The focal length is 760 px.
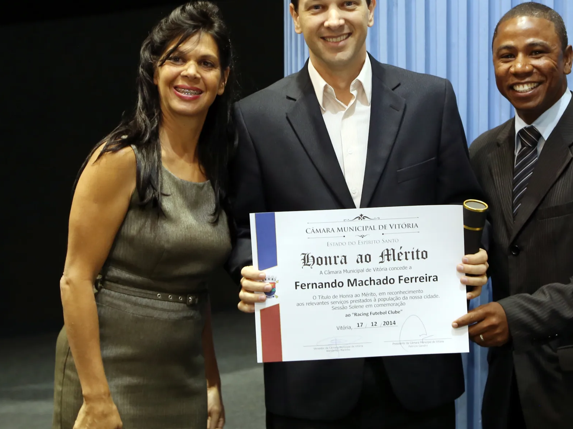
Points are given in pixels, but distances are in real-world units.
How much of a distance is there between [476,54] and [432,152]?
0.85 m

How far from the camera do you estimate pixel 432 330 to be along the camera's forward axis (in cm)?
169

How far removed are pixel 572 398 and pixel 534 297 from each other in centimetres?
28

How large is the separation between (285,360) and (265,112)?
582mm

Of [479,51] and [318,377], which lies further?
[479,51]

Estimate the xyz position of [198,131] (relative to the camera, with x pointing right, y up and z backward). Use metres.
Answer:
(-0.22, 0.21, -1.98)

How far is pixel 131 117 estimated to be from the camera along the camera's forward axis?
1.96m

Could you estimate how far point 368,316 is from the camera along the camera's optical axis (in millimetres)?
1692

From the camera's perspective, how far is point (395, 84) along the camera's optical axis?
5.97 feet

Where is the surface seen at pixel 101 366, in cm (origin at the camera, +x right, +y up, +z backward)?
(-44, -37, -188)

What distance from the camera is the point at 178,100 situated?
1869mm

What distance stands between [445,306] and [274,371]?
1.44 feet

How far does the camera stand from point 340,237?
1.66 meters

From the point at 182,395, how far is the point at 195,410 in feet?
0.20

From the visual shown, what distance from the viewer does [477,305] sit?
249 centimetres

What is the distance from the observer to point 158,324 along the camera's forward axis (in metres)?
1.90

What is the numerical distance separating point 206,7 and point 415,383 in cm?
106

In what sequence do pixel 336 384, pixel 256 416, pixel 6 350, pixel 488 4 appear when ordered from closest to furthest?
pixel 336 384, pixel 488 4, pixel 256 416, pixel 6 350

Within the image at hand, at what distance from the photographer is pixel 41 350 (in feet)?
20.2

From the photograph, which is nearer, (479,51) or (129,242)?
(129,242)

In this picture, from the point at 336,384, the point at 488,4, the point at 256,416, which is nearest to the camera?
the point at 336,384

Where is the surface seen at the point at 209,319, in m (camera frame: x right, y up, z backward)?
(-0.21, -0.28, -2.10)

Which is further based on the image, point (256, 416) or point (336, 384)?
point (256, 416)
